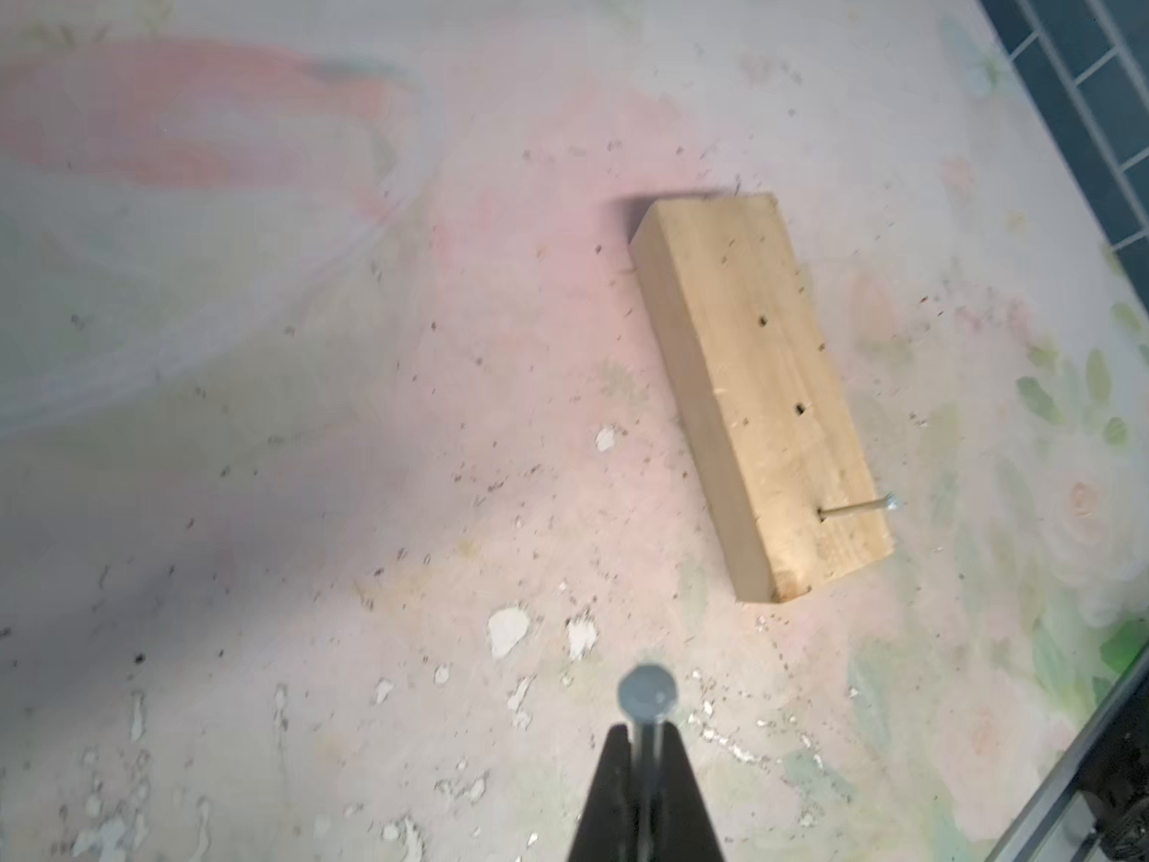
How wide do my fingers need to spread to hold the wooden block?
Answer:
Looks like 0.087 m.
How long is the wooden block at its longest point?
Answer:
Probably 0.199 m.
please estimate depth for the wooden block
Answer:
That's 0.256 m.
